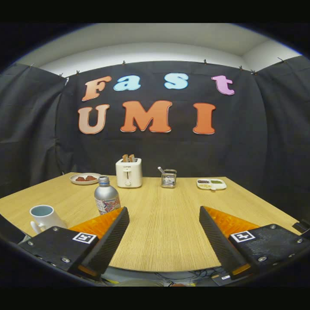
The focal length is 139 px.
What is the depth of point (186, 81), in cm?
94.8
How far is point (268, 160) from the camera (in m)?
0.937
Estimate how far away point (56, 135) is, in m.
1.053
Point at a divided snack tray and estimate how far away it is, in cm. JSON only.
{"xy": [211, 184], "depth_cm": 78.1}
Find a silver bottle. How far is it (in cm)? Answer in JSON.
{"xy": [106, 196], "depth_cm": 36.0}
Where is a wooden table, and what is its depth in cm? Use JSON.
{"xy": [165, 232], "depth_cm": 36.8}
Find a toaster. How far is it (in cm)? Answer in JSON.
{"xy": [129, 172], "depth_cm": 76.3}
